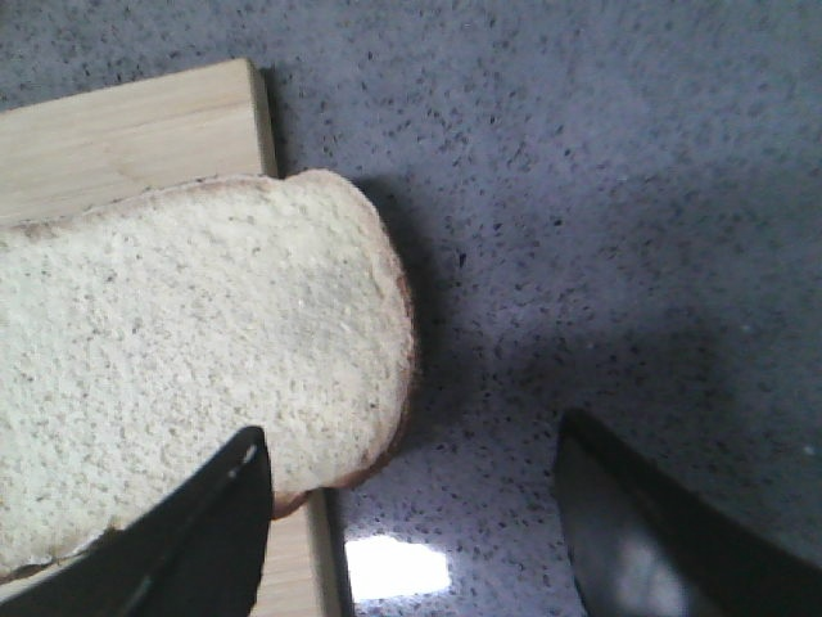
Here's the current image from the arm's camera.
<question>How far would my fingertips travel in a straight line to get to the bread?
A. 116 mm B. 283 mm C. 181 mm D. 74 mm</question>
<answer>A</answer>
